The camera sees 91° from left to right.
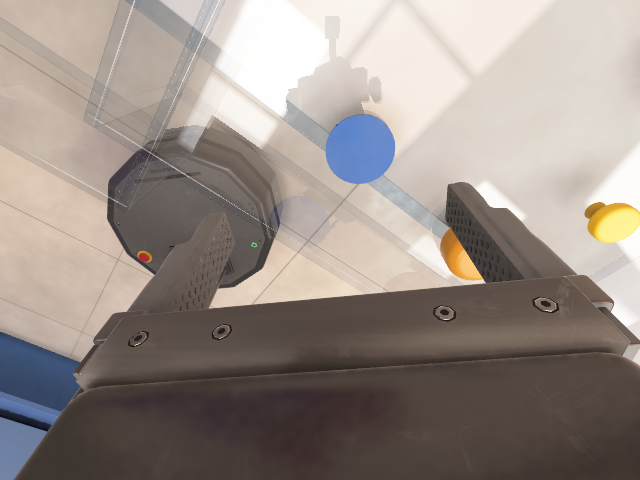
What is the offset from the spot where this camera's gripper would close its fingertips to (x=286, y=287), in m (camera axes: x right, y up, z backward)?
(-0.161, -0.230, -1.288)

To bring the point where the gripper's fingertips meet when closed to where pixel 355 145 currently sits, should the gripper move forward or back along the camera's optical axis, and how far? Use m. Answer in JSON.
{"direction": "forward", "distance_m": 0.135}

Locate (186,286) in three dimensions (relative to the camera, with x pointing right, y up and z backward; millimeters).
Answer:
(-49, -17, -117)

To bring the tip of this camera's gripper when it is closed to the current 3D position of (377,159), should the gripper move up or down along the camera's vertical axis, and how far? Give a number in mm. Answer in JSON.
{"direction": "up", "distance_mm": 65}

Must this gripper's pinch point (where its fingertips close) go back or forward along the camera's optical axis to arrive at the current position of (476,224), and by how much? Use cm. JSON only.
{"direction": "back", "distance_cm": 4.0}

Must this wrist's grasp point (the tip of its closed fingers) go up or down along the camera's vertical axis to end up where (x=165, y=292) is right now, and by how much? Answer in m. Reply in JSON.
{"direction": "down", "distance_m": 0.031}

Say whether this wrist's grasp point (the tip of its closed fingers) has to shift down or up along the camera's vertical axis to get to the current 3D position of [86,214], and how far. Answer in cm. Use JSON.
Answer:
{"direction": "up", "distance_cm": 9.0}

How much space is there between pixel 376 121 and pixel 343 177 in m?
0.060

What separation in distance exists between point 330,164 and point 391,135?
0.062 metres

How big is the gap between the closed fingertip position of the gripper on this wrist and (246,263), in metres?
0.928

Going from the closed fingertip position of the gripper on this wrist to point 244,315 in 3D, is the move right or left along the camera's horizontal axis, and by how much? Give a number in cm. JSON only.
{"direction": "left", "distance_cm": 2.6}

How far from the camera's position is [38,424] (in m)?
1.520

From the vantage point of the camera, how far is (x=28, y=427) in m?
1.443

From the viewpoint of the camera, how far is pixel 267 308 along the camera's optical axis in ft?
0.257

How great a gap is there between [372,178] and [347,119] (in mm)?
62

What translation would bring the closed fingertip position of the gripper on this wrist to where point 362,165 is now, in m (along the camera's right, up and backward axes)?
(0.034, 0.060, -0.145)

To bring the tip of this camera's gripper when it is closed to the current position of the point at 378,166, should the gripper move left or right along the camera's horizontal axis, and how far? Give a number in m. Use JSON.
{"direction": "right", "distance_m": 0.049}

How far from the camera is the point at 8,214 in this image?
128.5 centimetres

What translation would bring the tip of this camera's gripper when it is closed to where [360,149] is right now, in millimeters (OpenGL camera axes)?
(31, 73, -137)

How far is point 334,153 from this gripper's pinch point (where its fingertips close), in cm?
15.6
